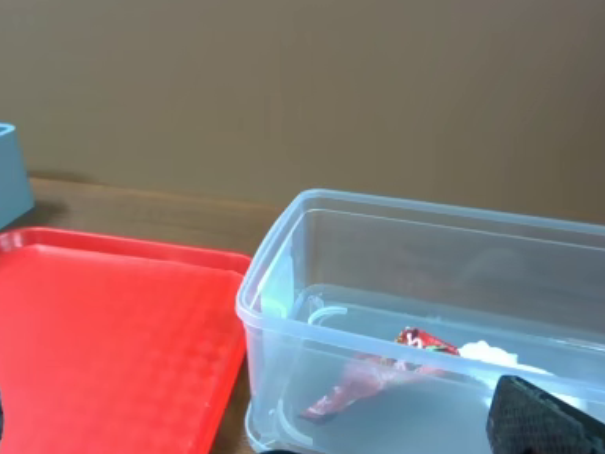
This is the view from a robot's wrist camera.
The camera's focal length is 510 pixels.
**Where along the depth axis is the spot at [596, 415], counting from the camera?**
238 mm

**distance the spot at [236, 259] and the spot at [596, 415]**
311 mm

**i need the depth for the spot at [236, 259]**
479 mm

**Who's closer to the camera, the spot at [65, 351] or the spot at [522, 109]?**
the spot at [65, 351]

